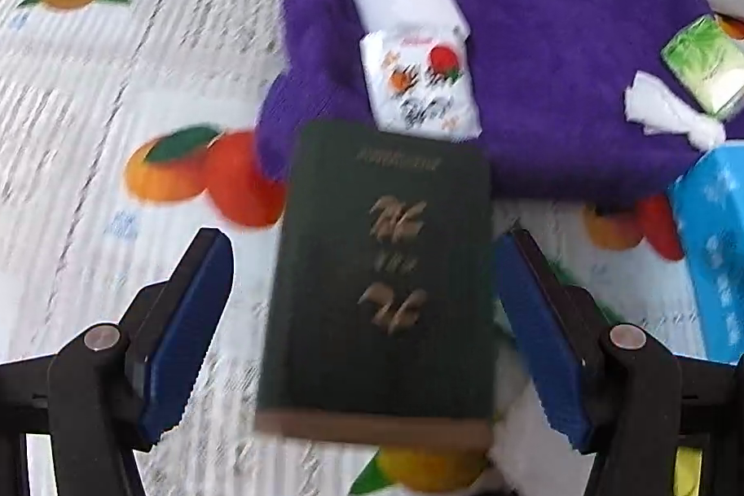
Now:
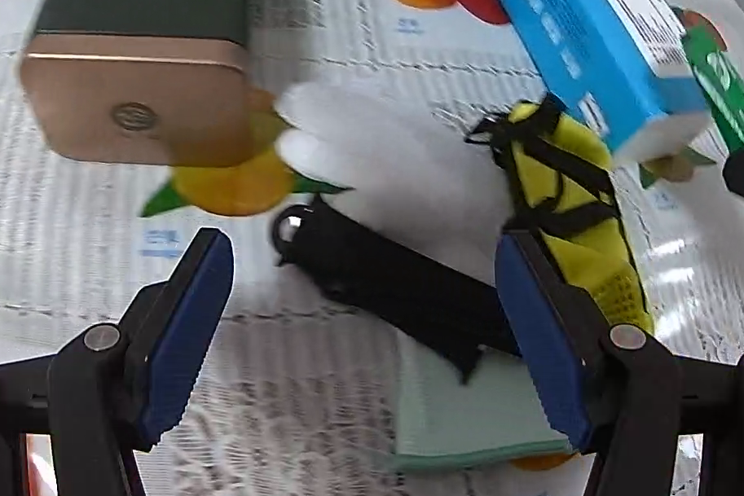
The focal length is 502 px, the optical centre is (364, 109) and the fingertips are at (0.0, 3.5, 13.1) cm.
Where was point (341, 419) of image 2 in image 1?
out of view
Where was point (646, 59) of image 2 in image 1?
out of view
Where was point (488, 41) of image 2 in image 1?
[663, 286]
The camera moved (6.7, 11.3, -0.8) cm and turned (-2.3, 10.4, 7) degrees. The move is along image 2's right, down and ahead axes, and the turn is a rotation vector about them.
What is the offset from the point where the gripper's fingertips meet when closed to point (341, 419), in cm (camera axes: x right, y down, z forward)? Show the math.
Match in image 1: out of view, so can't triangulate
Estimated depth ≈ 14.6 cm
Right of the camera ≈ -0.8 cm
Down from the camera ≈ 10.4 cm
Offset = (right, down, depth) - fingertips = (-0.8, 10.4, 14.6) - (0.0, 3.5, 13.1) = (-0.8, 6.9, 1.5) cm
Is that point where the fingertips would close? no
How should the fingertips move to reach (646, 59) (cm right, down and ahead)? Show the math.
Match in image 1: out of view, so can't triangulate
Estimated depth ≈ 21.6 cm
Right of the camera ≈ 13.8 cm
Down from the camera ≈ -2.4 cm
Offset = (right, down, depth) - fingertips = (13.8, -2.4, 21.6) - (0.0, 3.5, 13.1) = (13.8, -5.9, 8.5) cm
Is that point where the fingertips would close? no
